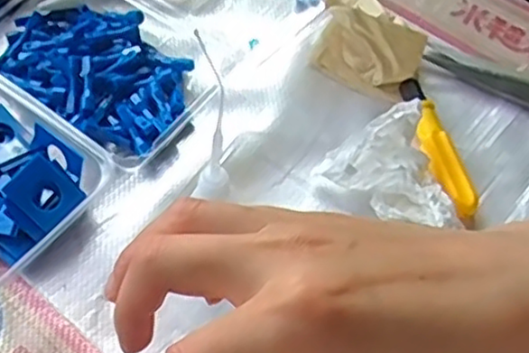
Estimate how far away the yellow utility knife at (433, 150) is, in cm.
42.6
